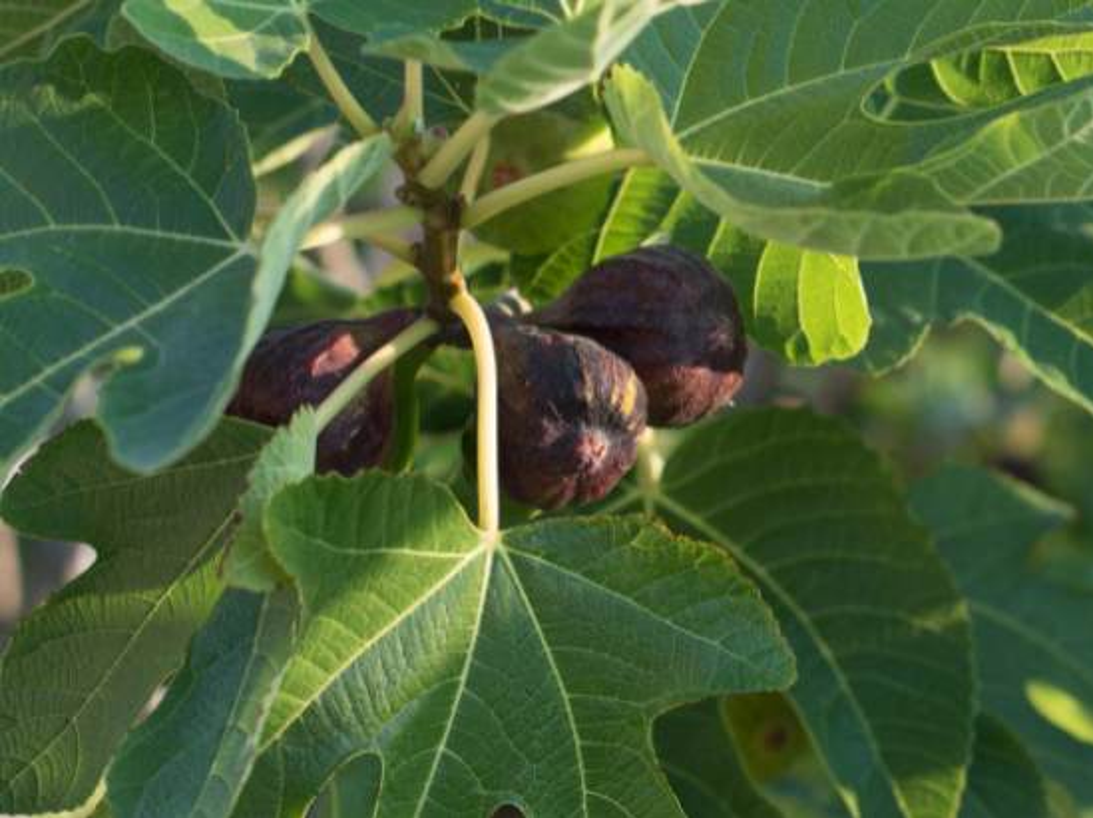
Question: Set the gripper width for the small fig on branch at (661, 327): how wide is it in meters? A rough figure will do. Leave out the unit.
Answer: 0.03

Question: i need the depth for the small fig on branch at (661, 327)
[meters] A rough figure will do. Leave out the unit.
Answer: 0.81

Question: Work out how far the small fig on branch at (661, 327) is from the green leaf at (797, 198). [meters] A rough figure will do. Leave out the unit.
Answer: 0.08

